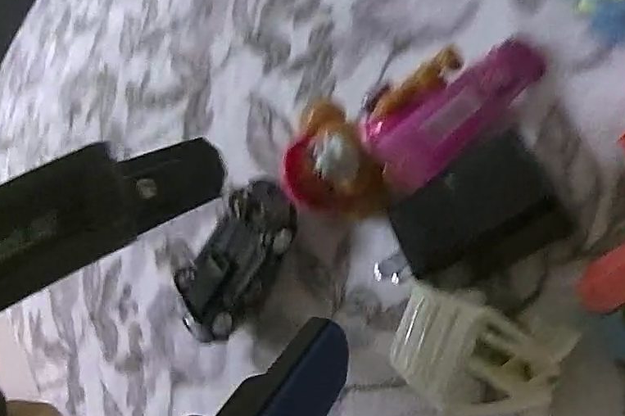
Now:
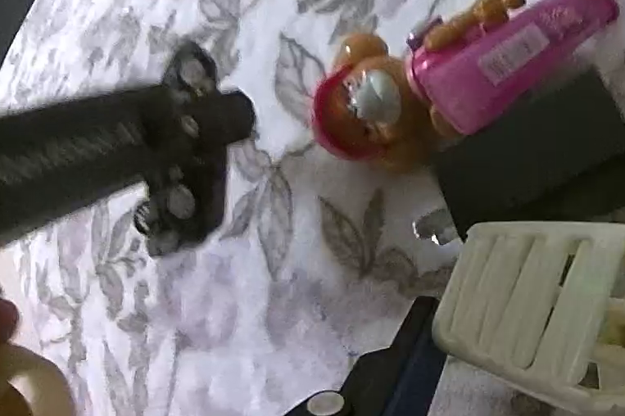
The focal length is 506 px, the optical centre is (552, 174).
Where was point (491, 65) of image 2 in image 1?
[433, 128]
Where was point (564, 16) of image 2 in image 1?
[495, 78]
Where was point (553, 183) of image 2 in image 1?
[485, 228]
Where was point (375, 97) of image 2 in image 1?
[335, 159]
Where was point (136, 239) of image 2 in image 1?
[127, 287]
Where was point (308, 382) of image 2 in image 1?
hidden
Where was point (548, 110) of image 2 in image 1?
[479, 167]
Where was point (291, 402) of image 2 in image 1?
out of view
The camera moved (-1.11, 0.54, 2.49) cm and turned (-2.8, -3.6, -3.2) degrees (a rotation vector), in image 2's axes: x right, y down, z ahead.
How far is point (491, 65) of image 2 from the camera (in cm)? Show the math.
In image 1: (433, 128)
Lens distortion: small
Corrected for the turn = (433, 128) rotated by (2.8, 3.6, 3.2) degrees = (469, 98)
Parallax in y = 98 - 65 = 33 px
Pixels from centre = 98 - 174 = -76 px
Depth = (focal length * move down - pixels from centre * move ahead) / parallax = (506 * 0.54 - (-76) * 2.49) / 33 = (273.24 - (-189.24)) / 33 = 462.48 / 33 = 14.0 cm
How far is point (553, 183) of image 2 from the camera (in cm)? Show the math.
In image 1: (485, 228)
Lens distortion: small
Corrected for the turn = (485, 228) rotated by (2.8, 3.6, 3.2) degrees = (515, 200)
Parallax in x = 515 - 553 = -38 px
Pixels from centre = 515 - 552 = -37 px
Depth = (focal length * move right - pixels from centre * move ahead) / parallax = (506 * (-1.11) - (-37) * 2.49) / (-38) = (-561.66 - (-92.13)) / (-38) = -469.53 / (-38) = 12.4 cm
